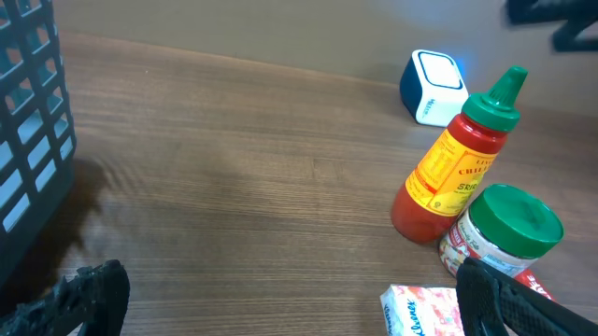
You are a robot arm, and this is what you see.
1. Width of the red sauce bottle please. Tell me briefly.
The red sauce bottle has a width of 4.8cm.
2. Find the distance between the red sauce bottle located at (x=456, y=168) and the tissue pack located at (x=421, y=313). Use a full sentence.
The distance separating the red sauce bottle and the tissue pack is roughly 12.1cm.
